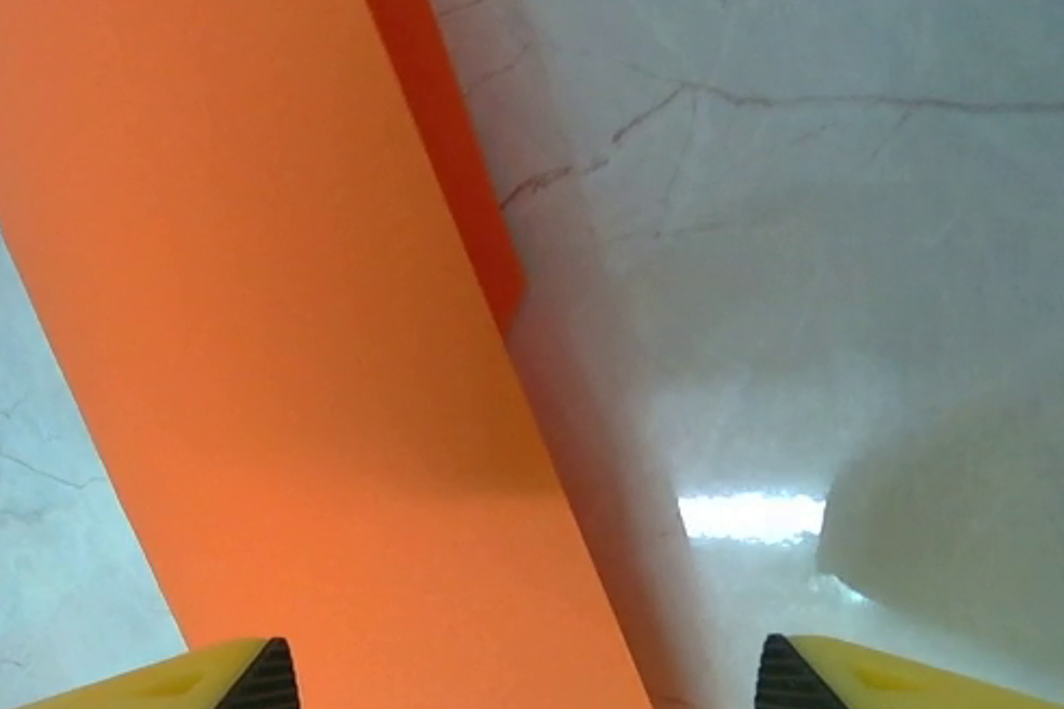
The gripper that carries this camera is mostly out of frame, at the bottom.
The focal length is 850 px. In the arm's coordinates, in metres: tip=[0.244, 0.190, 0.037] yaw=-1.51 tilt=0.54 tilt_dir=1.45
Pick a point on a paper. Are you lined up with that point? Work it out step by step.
Paper: at (263, 313)
Spot straight below the gripper: (629, 551)
Gap right in the picture ≈ -0.056 m
Gap up in the picture ≈ 0.027 m
Picture right, in the arm's axes = (cos(yaw), sin(yaw)) = (cos(-1.51), sin(-1.51)) = (0.061, -0.998)
Picture up, in the arm's axes = (-sin(yaw), cos(yaw)) = (0.998, 0.061)
Move = gap right * picture right + gap up * picture up = -0.056 * (0.061, -0.998) + 0.027 * (0.998, 0.061) = (0.024, 0.058) m
New position = tip + move = (0.244, 0.190) + (0.024, 0.058) = (0.268, 0.248) m
Distance to move = sqrt(0.024^2 + 0.058^2) = 0.063 m
Lined up (within 0.02 m)? 0.063 >= 0.02, so no
